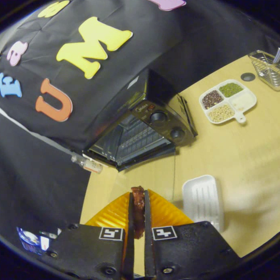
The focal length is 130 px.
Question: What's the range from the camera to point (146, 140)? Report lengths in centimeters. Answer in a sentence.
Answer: The estimated depth of point (146, 140) from the camera is 44.0 centimeters.

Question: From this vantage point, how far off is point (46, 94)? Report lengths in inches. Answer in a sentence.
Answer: From where the picture was taken, point (46, 94) is about 24.7 inches away.

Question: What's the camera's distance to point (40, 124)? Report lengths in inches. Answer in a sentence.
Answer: In camera coordinates, point (40, 124) has a depth of 32.1 inches.

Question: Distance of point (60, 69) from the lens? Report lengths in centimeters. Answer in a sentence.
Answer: The distance from the camera to point (60, 69) is 51.1 centimeters.

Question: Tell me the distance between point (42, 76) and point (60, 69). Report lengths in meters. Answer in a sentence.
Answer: The straight-line distance between point (42, 76) and point (60, 69) is 0.162 meters.

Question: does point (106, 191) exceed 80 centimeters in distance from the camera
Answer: No.

